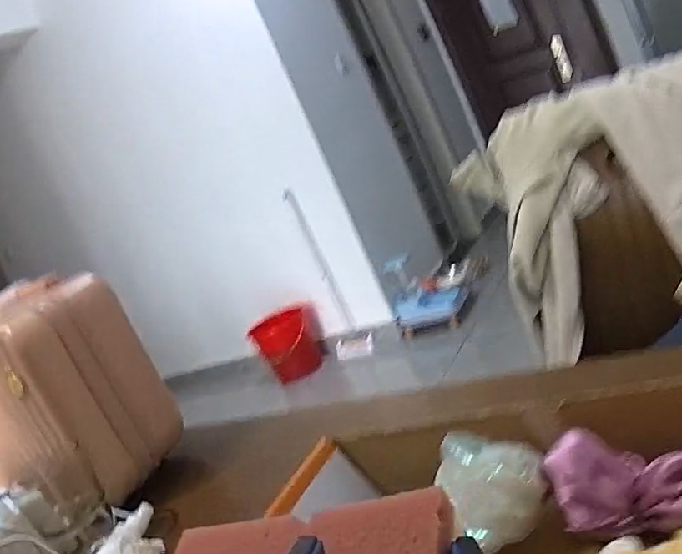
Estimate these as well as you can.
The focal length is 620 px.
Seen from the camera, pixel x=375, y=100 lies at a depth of 332.1 cm.
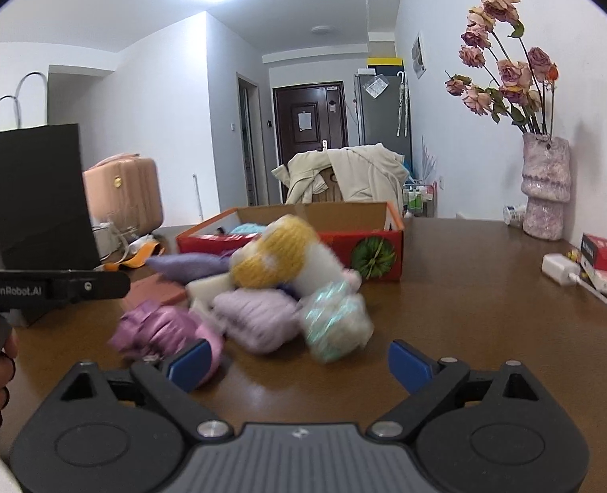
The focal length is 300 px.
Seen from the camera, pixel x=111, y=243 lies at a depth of 61.9 cm.
